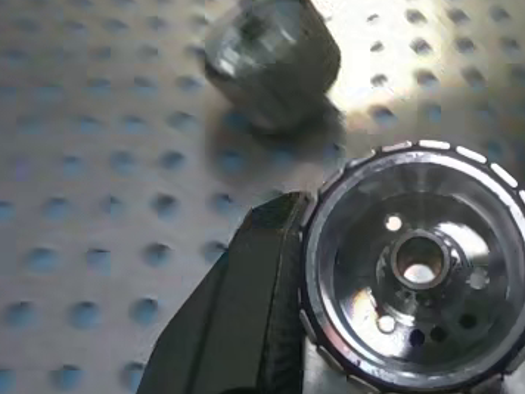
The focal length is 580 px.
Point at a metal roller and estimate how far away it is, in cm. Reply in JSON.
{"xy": [429, 275], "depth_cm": 9.6}
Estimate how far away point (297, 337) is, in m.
0.085
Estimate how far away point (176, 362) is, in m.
0.067
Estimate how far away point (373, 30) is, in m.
0.204
